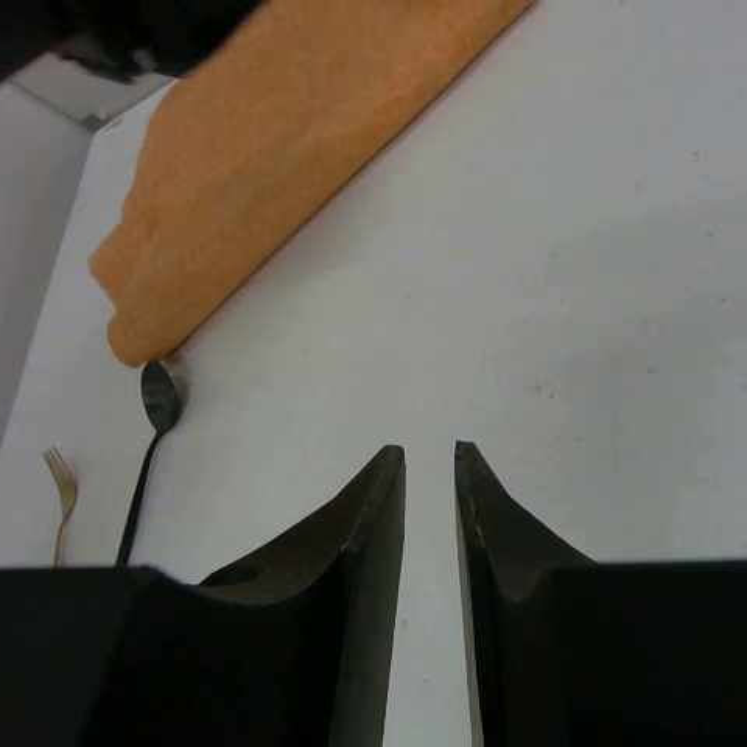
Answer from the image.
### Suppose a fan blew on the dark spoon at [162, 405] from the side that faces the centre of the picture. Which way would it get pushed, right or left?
Left

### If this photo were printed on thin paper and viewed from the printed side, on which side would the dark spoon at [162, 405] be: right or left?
Left

